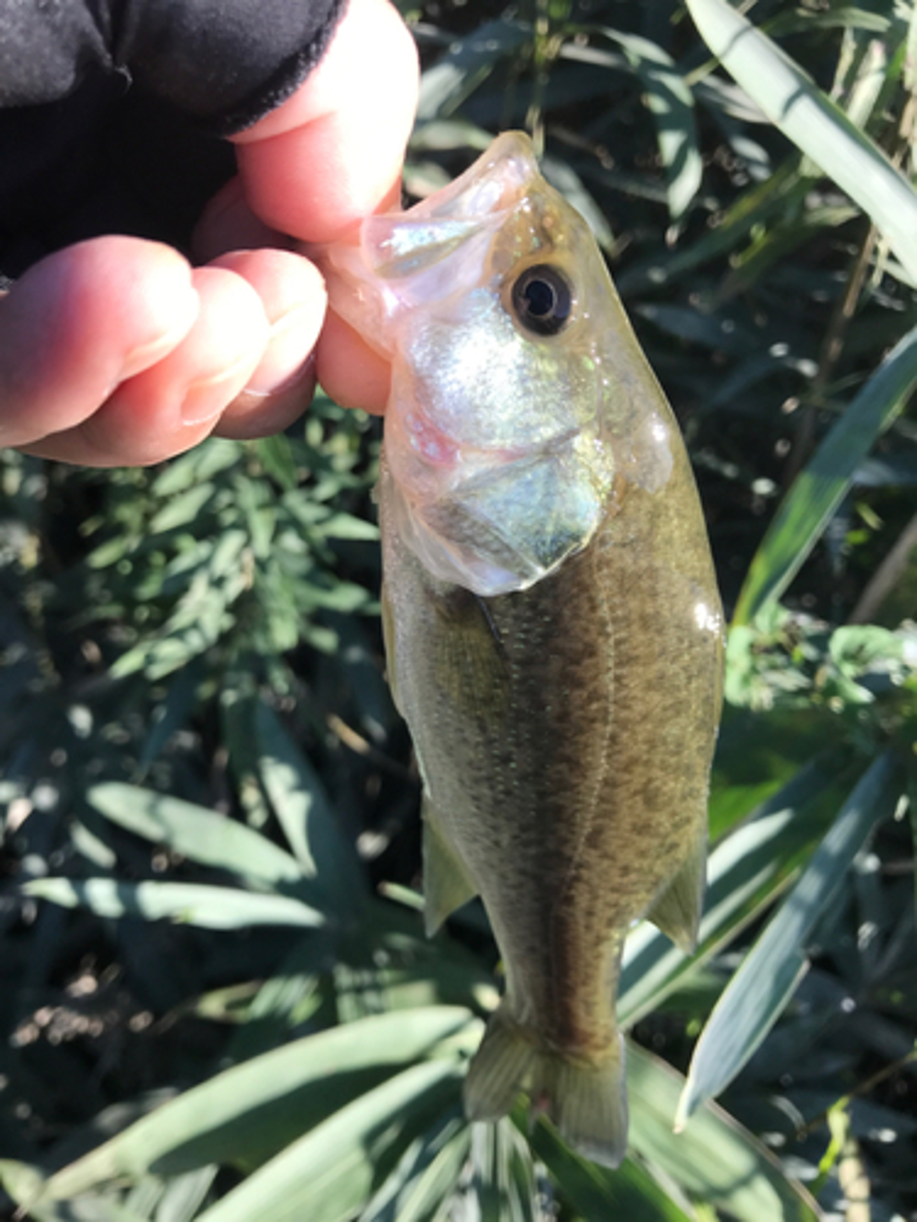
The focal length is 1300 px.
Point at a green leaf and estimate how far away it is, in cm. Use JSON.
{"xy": [262, 1101], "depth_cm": 28.7}
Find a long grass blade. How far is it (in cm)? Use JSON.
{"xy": [786, 944], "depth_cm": 27.5}
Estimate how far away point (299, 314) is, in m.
0.235
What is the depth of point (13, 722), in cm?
36.9
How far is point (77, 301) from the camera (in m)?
0.204
